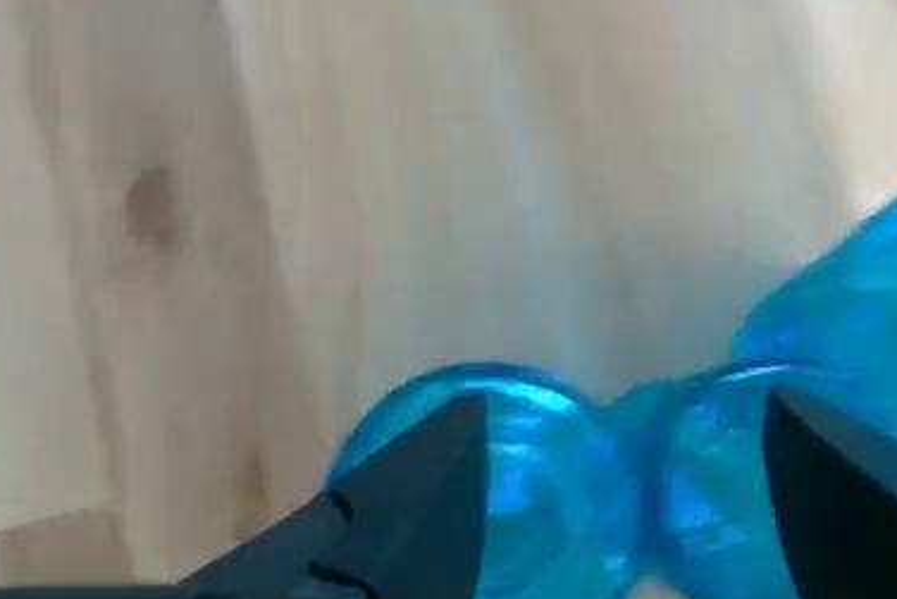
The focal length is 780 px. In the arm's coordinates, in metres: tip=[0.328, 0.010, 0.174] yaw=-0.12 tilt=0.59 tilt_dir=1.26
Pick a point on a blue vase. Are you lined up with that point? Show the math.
Blue vase: at (566, 478)
Spot straight below the gripper: (569, 434)
Offset right in the image ~ -0.001 m
Offset up in the image ~ -0.009 m
Image right, in the arm's axes = (cos(yaw), sin(yaw)) = (cos(-0.12), sin(-0.12)) = (0.993, -0.120)
Image up, in the arm's axes = (-sin(yaw), cos(yaw)) = (0.120, 0.993)
Move = offset right * image right + offset up * image up = -0.001 * (0.993, -0.120) + (-0.009) * (0.120, 0.993) = (-0.002, -0.009) m
New position = tip + move = (0.328, 0.010) + (-0.002, -0.009) = (0.326, 0.001) m
Length of the move = sqrt((-0.002)**2 + (-0.009)**2) = 0.009 m
Lined up (within 0.02 m)? 0.009 < 0.02, so yes
